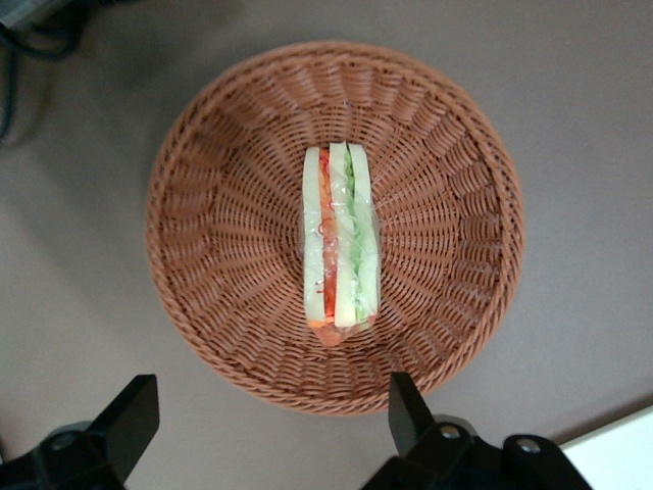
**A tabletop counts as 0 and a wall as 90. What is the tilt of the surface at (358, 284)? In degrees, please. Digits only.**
48

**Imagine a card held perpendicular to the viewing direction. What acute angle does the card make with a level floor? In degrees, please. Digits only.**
13

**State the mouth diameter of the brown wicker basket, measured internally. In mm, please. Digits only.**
273

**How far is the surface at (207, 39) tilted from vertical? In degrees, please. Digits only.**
90

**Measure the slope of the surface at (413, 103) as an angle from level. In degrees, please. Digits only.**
53

